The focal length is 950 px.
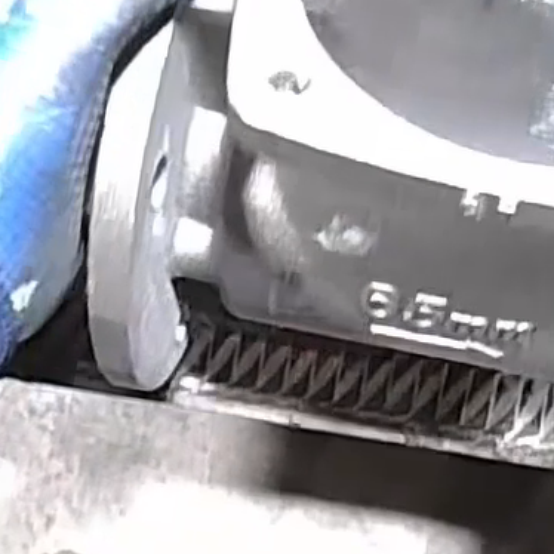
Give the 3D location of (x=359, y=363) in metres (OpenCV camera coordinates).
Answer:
(0.038, 0.040, 0.436)

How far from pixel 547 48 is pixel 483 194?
150 mm

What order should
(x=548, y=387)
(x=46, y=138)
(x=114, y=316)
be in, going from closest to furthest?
(x=46, y=138)
(x=114, y=316)
(x=548, y=387)

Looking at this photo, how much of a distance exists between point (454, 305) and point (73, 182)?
11.9cm

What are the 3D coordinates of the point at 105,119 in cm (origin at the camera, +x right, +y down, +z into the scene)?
(-4.5, -4.2, 26.0)

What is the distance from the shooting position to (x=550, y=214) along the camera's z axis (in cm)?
22.7

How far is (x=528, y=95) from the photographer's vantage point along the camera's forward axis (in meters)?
0.369

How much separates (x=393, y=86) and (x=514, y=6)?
5.9cm

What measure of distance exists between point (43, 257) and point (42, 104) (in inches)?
1.60

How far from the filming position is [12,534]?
2.111 ft

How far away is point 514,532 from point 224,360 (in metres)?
0.299

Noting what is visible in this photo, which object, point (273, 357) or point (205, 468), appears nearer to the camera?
point (273, 357)

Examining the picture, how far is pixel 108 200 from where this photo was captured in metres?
0.265

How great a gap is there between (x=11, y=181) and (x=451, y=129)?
21.1 cm

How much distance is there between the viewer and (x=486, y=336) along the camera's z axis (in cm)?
30.4

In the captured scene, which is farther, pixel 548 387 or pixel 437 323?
pixel 548 387

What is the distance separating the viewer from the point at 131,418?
0.645 m

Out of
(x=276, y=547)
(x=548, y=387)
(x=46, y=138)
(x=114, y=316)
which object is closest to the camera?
(x=46, y=138)

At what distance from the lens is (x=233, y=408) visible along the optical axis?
440 mm

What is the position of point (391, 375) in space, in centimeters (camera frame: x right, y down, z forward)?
(5.3, 4.5, 43.3)

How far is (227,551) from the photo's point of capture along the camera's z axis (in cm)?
63.3

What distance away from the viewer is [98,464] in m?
0.644
